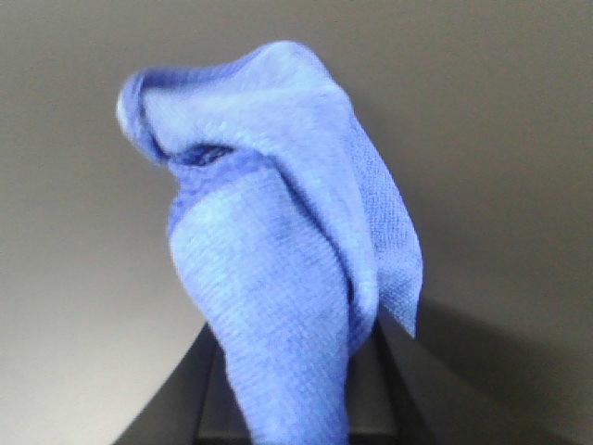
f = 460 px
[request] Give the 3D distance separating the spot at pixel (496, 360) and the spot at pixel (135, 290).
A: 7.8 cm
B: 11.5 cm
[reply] B
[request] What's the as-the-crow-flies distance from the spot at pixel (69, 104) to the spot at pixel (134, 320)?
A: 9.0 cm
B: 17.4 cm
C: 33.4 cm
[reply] A
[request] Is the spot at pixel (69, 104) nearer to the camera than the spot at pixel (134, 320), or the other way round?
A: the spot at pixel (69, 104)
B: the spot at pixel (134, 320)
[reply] B
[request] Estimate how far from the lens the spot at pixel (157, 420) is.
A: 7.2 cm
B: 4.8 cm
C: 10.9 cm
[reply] A
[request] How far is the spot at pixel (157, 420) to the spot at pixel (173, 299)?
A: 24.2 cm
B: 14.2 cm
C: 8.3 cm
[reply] C
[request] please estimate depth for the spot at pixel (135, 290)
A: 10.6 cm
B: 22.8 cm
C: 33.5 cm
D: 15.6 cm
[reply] D
